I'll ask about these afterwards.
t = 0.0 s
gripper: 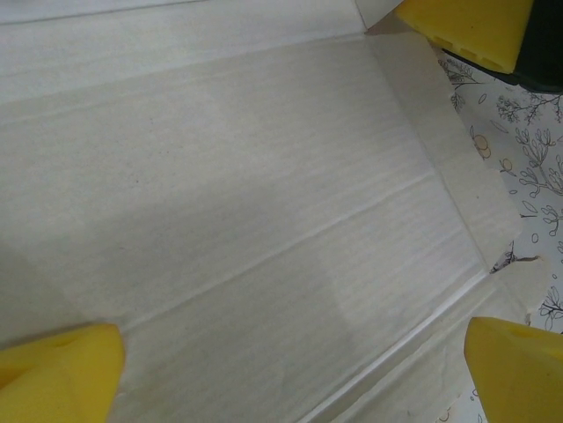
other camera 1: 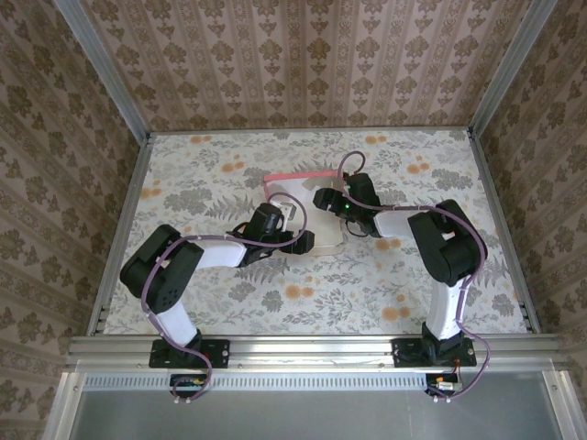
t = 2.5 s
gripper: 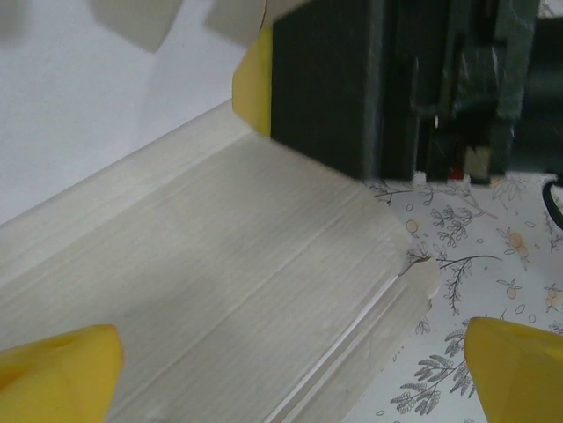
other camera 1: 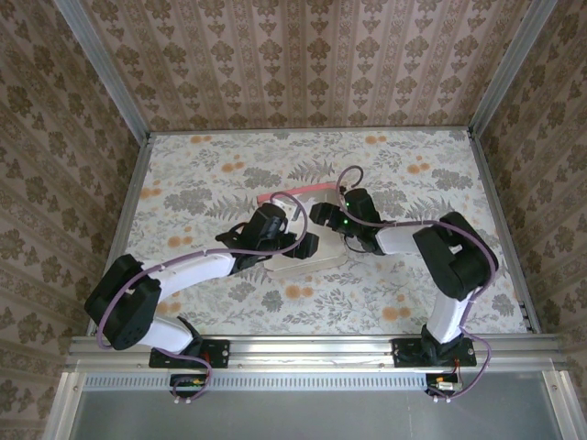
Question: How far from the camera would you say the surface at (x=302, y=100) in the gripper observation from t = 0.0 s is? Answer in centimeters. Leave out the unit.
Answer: 14.5

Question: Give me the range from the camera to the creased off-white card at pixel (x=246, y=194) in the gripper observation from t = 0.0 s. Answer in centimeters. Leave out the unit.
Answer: 12.5

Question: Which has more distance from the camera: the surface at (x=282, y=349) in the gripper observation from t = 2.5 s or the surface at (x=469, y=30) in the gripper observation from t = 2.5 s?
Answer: surface at (x=282, y=349) in the gripper observation from t = 2.5 s

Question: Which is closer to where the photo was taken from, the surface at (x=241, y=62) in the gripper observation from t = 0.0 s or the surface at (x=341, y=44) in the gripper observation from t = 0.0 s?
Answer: surface at (x=241, y=62) in the gripper observation from t = 0.0 s

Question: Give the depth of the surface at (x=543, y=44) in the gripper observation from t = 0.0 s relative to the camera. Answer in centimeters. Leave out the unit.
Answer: 13.9

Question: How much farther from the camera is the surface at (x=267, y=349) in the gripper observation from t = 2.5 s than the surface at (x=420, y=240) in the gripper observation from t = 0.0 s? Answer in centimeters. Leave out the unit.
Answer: 3.3

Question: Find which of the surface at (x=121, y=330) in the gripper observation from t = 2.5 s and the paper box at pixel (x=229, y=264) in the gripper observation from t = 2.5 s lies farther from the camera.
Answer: paper box at pixel (x=229, y=264) in the gripper observation from t = 2.5 s

